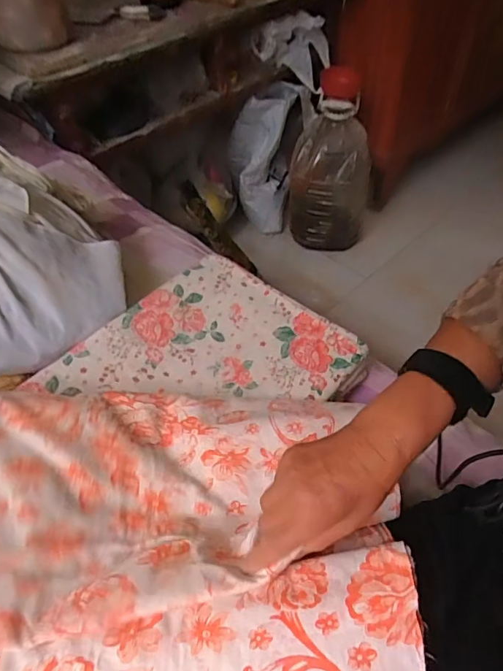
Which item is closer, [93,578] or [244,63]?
[93,578]

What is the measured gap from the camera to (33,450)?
0.43 meters

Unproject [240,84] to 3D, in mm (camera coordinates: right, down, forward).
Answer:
(-19, -688, 1512)

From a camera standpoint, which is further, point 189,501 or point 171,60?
point 171,60

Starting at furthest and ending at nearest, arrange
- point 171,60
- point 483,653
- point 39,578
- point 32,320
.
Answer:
point 171,60
point 32,320
point 39,578
point 483,653

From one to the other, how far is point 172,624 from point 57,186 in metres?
0.61

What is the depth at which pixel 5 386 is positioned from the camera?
62.1cm

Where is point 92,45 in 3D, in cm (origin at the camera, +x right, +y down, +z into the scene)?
(-32.5, -57.6, 113.7)

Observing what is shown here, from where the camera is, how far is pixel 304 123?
1687 millimetres

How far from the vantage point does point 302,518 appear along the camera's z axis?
310 mm

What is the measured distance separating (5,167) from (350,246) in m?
1.28

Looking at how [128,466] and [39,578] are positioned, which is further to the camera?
[128,466]

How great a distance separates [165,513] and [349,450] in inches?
8.21

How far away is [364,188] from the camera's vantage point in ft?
5.84

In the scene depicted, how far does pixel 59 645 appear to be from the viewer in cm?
31.5

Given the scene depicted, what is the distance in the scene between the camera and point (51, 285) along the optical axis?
612 millimetres

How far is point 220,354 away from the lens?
0.63m

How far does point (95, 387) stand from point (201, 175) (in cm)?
124.0

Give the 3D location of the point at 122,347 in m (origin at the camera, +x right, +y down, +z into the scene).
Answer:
(-0.167, 0.029, 0.626)

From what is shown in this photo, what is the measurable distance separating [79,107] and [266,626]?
3.783ft

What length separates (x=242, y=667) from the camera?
11.15 inches

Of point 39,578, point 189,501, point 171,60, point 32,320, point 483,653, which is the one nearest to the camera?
point 483,653

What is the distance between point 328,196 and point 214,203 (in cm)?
38.1
